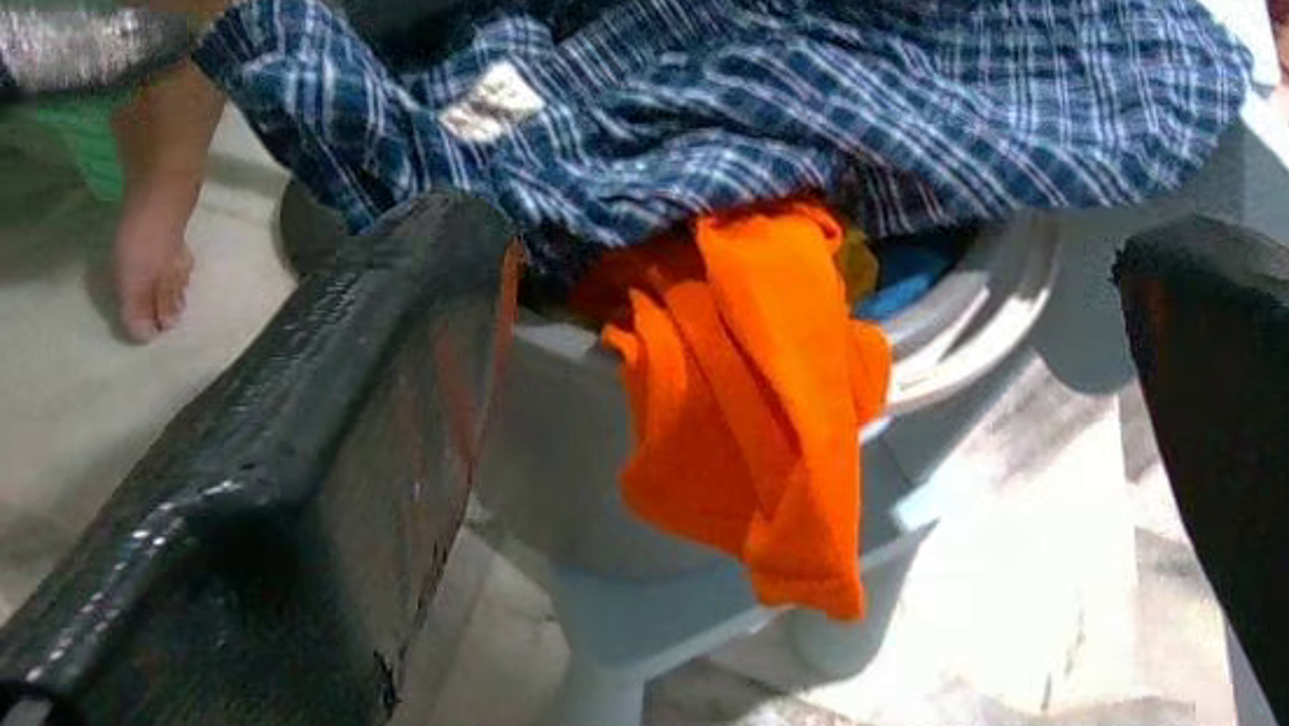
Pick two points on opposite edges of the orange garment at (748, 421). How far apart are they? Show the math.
Actual size ≈ 14.0 cm
Edge pixels: (707, 216), (785, 605)
Apparent size = sqrt((785 - 707)^2 + (605 - 216)^2) = 397 px
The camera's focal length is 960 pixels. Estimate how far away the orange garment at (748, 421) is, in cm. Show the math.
Depth = focal length * actual size / apparent size = 960 * 14.0 / 397 = 33.9 cm
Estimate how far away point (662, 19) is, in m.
0.42
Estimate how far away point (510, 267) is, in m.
0.10
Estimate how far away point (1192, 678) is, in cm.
93.6
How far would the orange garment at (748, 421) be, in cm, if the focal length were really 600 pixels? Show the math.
Depth = focal length * actual size / apparent size = 600 * 14.0 / 397 = 21.2 cm
